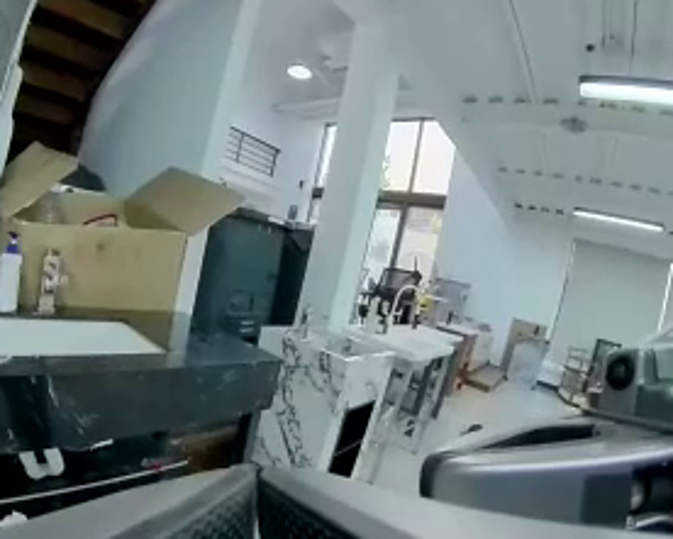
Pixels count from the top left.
**Which of these is closer to the viewer: the spot at pixel x=540, y=130 or the spot at pixel x=313, y=267? Reply in plain English.**
Of the two, the spot at pixel x=540, y=130 and the spot at pixel x=313, y=267, the one nearest the camera is the spot at pixel x=313, y=267.

**Can you tell how far the spot at pixel x=423, y=67 is from the camera? Reply in plain English.**
The spot at pixel x=423, y=67 sits 275 centimetres from the camera.

**Which object, the spot at pixel x=93, y=35 or the spot at pixel x=459, y=274, has more distance to the camera? Reply in plain English.**
Depth comparison of the spot at pixel x=93, y=35 and the spot at pixel x=459, y=274: the farther is the spot at pixel x=459, y=274.

**Estimate the camera's range to the spot at pixel x=544, y=198. Reply in plain English.**
From the lens, the spot at pixel x=544, y=198 is about 564 centimetres away.

